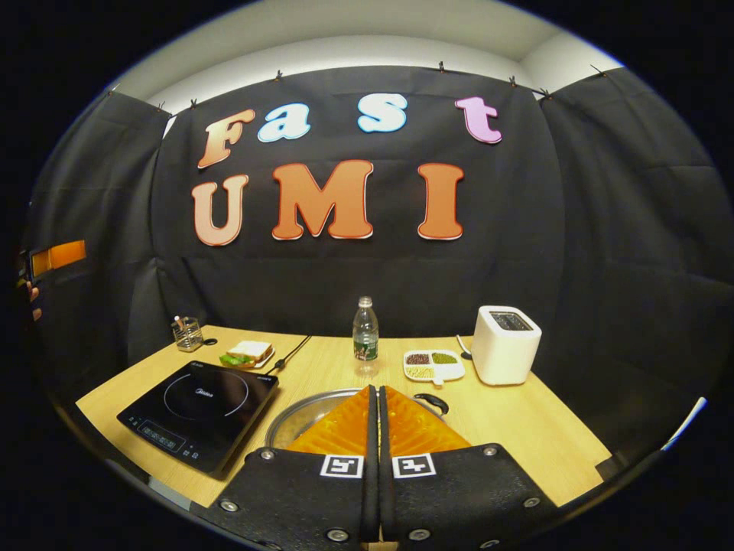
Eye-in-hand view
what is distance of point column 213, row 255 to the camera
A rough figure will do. 844 mm
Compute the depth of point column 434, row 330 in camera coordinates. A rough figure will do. 849 mm
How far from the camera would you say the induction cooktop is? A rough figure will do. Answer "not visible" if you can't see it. 314 mm
